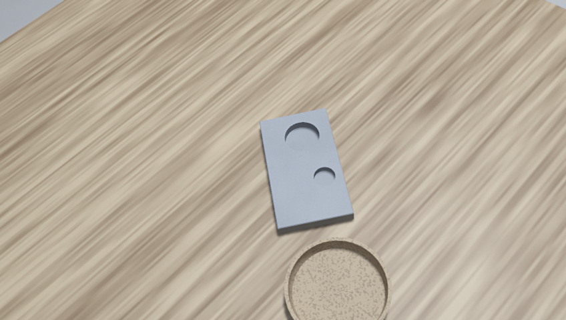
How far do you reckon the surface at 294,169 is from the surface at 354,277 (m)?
approximately 0.087 meters
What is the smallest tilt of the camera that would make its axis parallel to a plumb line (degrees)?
approximately 33 degrees
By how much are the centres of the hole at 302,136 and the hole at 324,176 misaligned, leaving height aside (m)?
approximately 0.038 meters
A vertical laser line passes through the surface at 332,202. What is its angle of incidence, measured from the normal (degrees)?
approximately 0 degrees
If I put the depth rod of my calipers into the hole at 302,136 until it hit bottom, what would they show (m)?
approximately 0.006 meters
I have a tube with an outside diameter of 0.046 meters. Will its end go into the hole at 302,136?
no
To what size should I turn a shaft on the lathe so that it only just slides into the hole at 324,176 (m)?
approximately 0.015 meters
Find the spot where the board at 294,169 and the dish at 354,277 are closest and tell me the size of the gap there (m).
approximately 0.015 meters
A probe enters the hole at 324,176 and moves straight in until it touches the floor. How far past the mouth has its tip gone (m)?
approximately 0.005 meters
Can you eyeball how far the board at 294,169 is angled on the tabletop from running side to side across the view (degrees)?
approximately 81 degrees
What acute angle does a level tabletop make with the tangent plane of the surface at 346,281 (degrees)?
approximately 0 degrees
